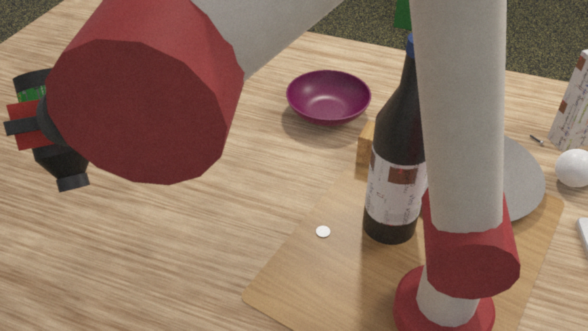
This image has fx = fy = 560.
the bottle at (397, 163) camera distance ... 0.676 m.
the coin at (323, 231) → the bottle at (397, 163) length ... 0.173 m.
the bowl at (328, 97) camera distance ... 1.027 m.
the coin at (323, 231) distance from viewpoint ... 0.793 m.
